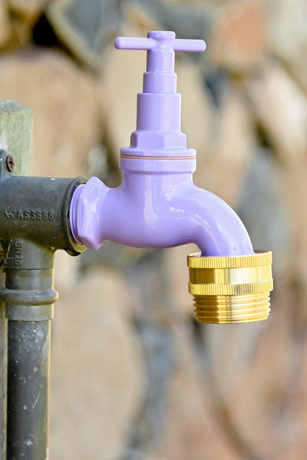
is the threaded brass fitting at (231, 287) thinner than 0.02m across
no
What is the real-world size of the copper-colored ring band at (157, 157) at its longest? Give it in m. Leave out the unit.
0.034
Give me a length estimate for the cross-shaped tap handle at (160, 52). Give it in m. Leave out the unit.
0.040
how far between the cross-shaped tap handle at (160, 52) and the copper-colored ring band at (157, 157)
Give it in m. Leave out the unit.
0.048
Say the depth of the threaded brass fitting at (231, 287). Give it in m. Leave out the unit.
0.473
Report the depth value at the copper-colored ring band at (157, 157). Give it in m. Leave out the unit.
0.481
